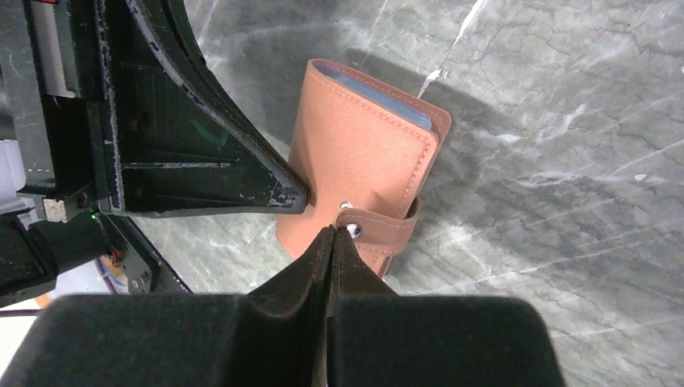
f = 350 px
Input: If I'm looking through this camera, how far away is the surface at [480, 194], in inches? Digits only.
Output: 6.2
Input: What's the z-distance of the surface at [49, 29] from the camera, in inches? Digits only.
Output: 4.4
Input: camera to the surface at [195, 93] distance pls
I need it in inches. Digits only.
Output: 5.4
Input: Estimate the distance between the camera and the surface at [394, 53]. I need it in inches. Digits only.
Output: 6.2
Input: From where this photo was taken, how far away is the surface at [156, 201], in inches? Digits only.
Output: 6.2
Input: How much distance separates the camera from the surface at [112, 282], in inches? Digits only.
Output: 19.0
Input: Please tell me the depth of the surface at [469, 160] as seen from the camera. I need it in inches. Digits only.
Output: 6.1
